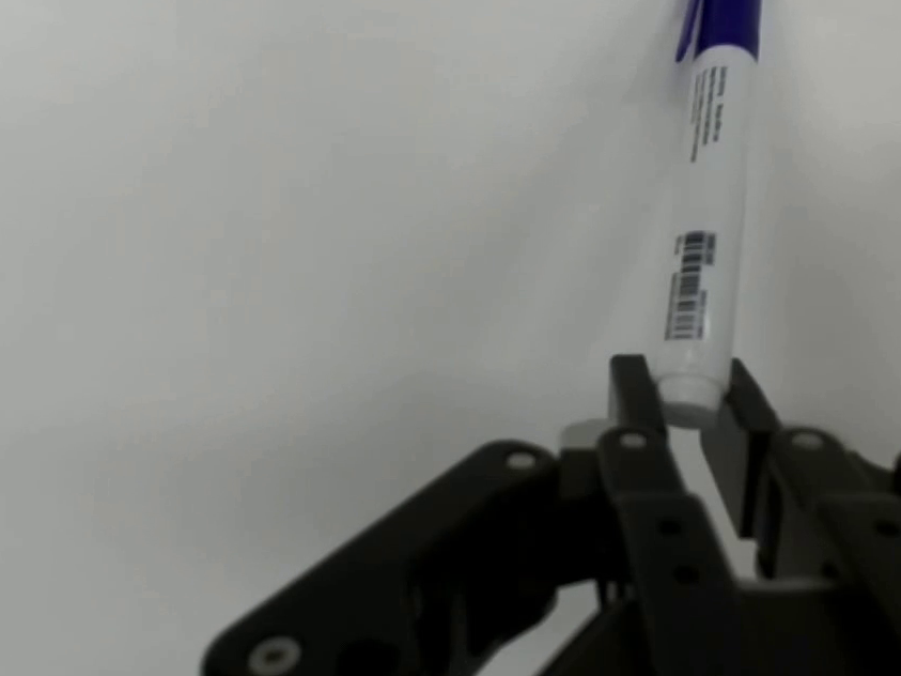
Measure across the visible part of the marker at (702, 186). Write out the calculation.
Actual size ≈ 1.6 cm
Endpoints: (673, 184), (746, 191)
Apparent size = √((746 − 673)² + (191 − 184)²) = 73 px
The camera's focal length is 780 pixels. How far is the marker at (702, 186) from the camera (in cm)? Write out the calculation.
Depth = focal length × actual size / apparent size = 780 × 1.6 / 73 = 17.1 cm
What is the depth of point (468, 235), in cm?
22.9
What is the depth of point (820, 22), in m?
0.220
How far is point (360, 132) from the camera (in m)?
0.226
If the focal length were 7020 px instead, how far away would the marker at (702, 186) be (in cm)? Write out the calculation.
Depth = focal length × actual size / apparent size = 7020 × 1.6 / 73 = 153.9 cm
